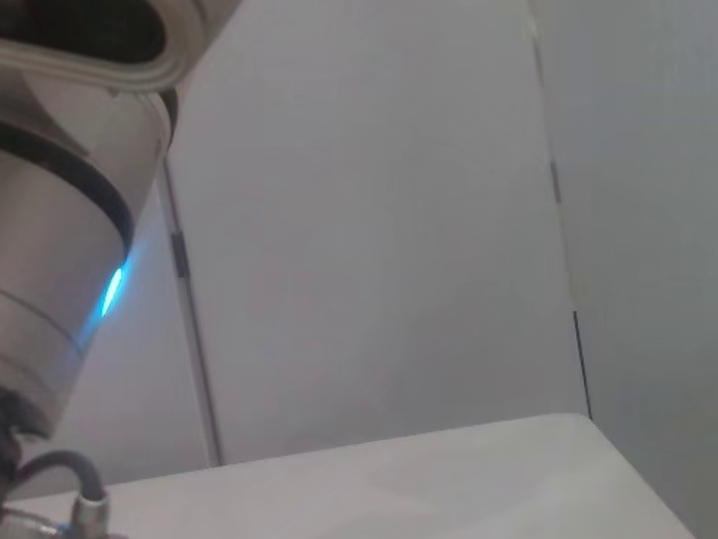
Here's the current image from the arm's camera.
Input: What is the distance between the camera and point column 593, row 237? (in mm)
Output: 850 mm
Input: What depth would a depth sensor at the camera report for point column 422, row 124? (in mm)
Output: 851 mm
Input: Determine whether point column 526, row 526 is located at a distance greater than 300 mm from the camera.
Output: yes
